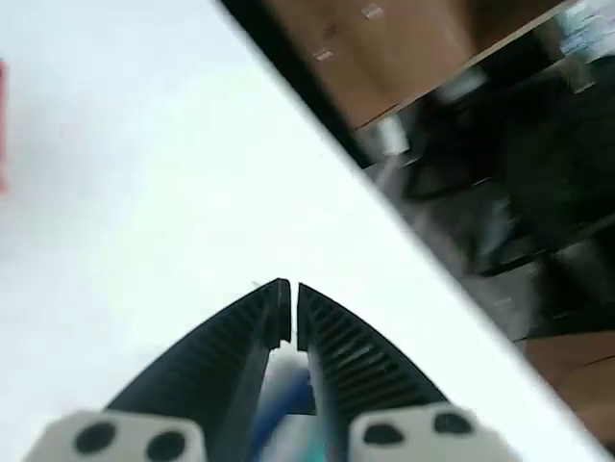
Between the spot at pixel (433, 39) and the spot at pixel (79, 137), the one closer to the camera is the spot at pixel (79, 137).
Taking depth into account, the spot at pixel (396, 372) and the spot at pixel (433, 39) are 126 centimeters apart.
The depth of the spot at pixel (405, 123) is 197 centimeters.
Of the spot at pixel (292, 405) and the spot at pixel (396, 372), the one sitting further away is the spot at pixel (292, 405).
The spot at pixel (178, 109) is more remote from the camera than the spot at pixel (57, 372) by 9 centimeters.
